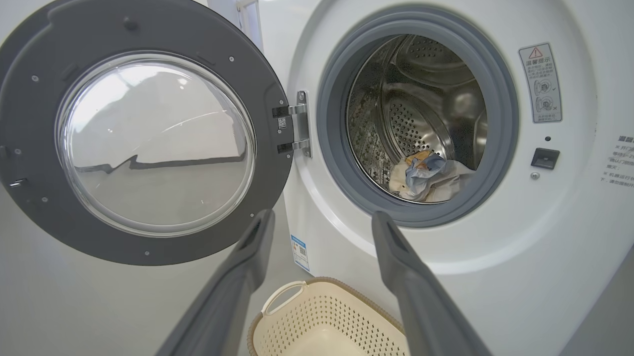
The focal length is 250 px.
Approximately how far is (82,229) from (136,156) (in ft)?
0.480

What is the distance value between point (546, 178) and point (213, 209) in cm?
49.0

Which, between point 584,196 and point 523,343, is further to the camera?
point 523,343

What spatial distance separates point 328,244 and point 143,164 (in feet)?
1.320

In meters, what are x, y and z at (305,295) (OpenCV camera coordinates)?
(-0.024, 0.254, 0.526)

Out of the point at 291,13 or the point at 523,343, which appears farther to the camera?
the point at 291,13

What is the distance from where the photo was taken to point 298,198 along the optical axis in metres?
0.602

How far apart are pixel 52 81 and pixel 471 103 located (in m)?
0.781

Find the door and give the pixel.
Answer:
[25,97]

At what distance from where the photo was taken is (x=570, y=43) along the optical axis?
0.689 feet

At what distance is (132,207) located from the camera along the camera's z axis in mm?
382

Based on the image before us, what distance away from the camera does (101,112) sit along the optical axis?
0.327 m

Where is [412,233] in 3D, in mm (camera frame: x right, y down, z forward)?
(166, 97, 422)

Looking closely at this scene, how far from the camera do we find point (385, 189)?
1.801 ft

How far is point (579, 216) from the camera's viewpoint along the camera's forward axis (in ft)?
0.793

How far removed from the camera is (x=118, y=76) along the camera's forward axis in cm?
32.6

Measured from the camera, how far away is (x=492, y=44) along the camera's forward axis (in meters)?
0.257

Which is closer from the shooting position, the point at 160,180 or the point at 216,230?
the point at 160,180

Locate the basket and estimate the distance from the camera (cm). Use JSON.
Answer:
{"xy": [305, 317], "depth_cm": 53.5}
